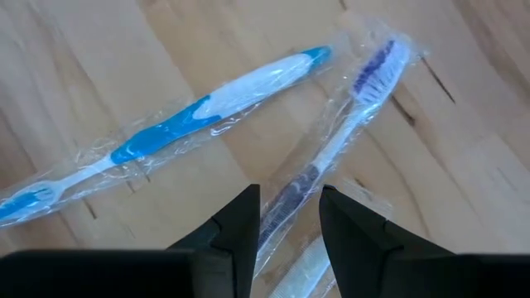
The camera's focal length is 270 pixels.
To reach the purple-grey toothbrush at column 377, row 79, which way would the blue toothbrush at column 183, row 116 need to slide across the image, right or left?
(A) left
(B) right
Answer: (B)
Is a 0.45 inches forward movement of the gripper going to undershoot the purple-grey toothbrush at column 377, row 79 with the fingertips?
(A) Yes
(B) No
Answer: (A)
